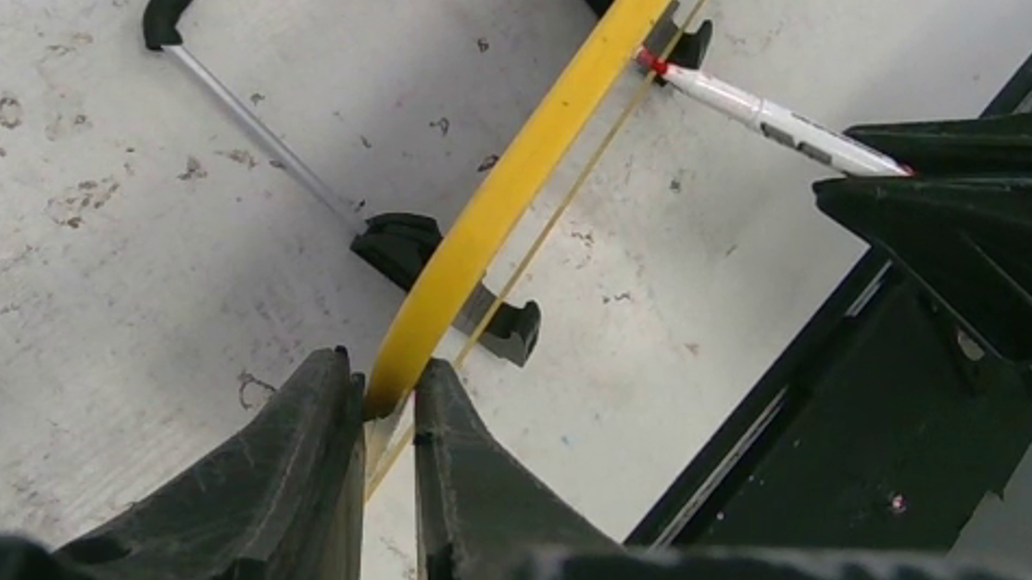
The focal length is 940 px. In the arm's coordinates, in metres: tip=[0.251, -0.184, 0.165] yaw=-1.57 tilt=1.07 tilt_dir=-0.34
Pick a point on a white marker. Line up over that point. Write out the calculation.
White marker: pixel (750, 109)
Where the gripper would land: (136, 364)
Gap right in the image ≈ 0.154 m
Gap up in the image ≈ 0.077 m
Image right, in the arm's axes = (cos(yaw), sin(yaw)) = (cos(-1.57), sin(-1.57)) = (0.001, -1.000)
Image up, in the arm's axes = (-sin(yaw), cos(yaw)) = (1.000, 0.001)
Move = gap right · image right + gap up · image up = 0.154 · (0.001, -1.000) + 0.077 · (1.000, 0.001) = (0.077, -0.154) m
Goal = tip + move = (0.251, -0.184) + (0.077, -0.154) = (0.328, -0.338) m
Length of the move = √(0.077² + (-0.154)²) = 0.172 m
Lined up before the move (within 0.02 m)? 0.172 ≥ 0.02, so no
